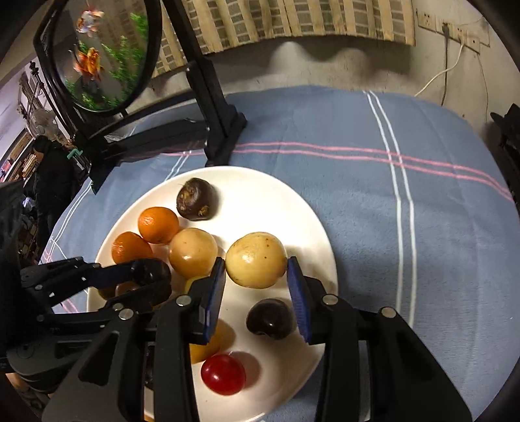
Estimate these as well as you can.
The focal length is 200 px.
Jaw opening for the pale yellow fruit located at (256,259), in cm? 3.7 cm.
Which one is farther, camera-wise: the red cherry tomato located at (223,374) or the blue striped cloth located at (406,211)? The blue striped cloth.
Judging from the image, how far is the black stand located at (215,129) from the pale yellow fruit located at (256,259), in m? 0.197 m.
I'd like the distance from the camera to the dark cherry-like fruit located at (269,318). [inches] 4.6 in.
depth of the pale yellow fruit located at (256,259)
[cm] 11.0 cm.
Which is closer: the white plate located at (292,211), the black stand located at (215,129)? The white plate.
